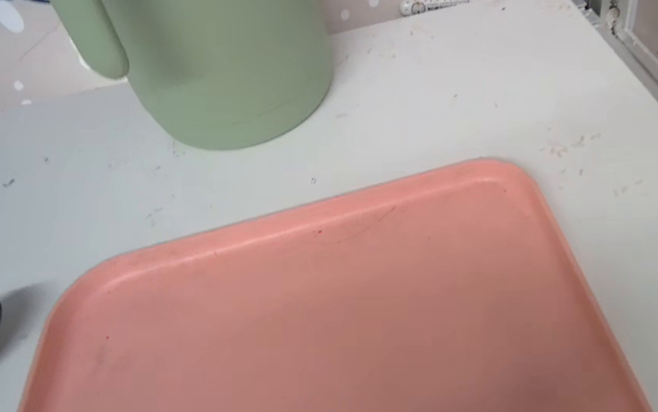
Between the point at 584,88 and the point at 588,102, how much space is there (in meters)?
0.014

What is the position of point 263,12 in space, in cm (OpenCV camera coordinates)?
(-3.7, -11.2, 33.6)

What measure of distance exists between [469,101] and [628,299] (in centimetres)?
18.1

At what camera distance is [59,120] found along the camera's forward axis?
0.470 metres

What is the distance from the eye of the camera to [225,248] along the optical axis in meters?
0.343

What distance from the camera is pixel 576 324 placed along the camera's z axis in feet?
0.825

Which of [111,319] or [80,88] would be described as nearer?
[111,319]

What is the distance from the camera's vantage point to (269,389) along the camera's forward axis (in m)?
0.277

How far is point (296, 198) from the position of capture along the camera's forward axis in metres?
0.356

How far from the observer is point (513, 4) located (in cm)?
44.5

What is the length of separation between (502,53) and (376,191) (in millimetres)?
171

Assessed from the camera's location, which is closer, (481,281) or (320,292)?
(481,281)

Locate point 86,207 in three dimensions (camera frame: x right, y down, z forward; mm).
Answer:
(-151, -2, 397)

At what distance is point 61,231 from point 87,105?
0.129 m

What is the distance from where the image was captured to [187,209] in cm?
37.3

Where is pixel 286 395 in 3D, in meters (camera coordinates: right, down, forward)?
(-0.016, 0.084, 0.273)

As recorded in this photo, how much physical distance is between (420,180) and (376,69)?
133mm

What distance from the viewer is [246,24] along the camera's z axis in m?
0.334

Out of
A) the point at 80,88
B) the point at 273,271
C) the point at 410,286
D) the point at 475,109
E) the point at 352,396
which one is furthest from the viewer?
the point at 80,88

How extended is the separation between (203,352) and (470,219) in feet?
0.520

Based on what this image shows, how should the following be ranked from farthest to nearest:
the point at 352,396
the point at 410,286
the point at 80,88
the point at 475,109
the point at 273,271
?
the point at 80,88, the point at 475,109, the point at 273,271, the point at 410,286, the point at 352,396

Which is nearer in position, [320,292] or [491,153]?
[320,292]

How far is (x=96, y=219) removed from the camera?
0.387 m
